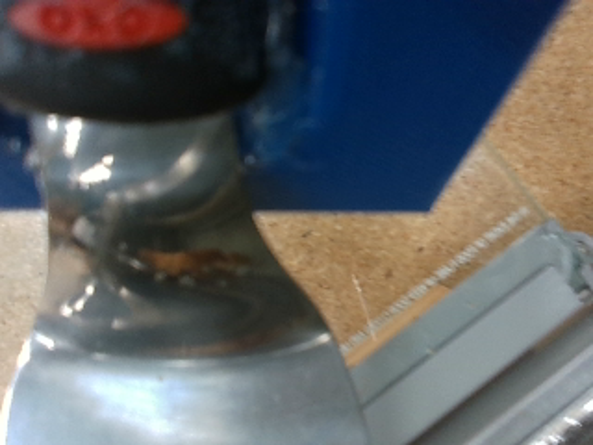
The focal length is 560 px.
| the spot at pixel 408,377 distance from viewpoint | 5.7 in |
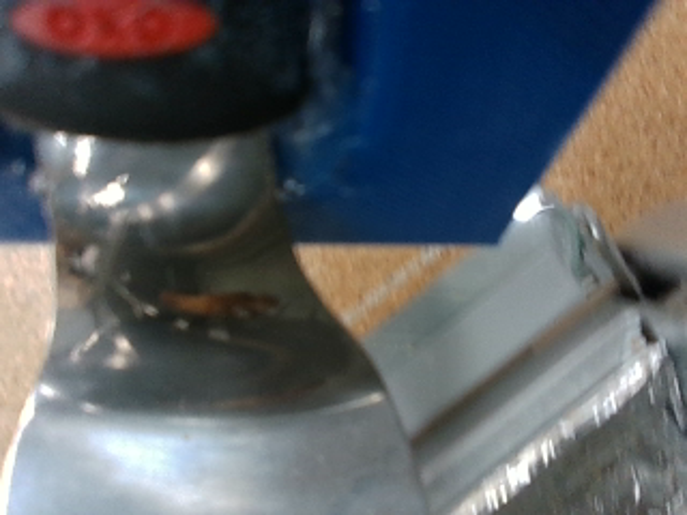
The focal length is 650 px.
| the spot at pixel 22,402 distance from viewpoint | 8.0 in |
